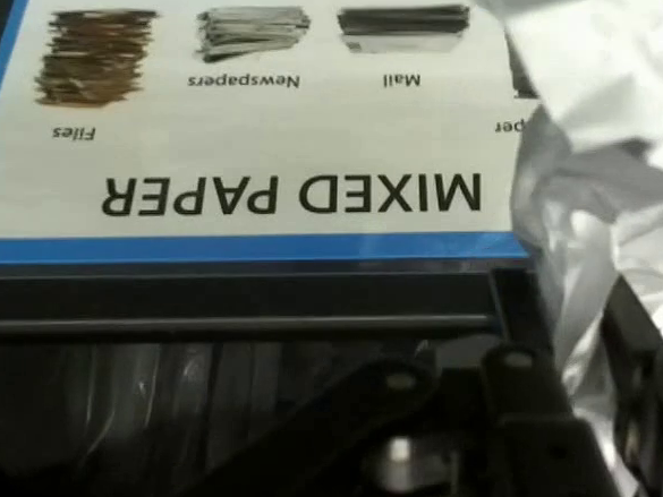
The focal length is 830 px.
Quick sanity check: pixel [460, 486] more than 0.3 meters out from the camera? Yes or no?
no

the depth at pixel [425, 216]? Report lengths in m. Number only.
0.320

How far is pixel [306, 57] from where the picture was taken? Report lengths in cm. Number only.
36.8

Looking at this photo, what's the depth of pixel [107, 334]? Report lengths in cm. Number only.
31.2

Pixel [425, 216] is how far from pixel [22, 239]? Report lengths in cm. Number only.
15.3

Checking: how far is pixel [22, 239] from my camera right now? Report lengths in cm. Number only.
32.7

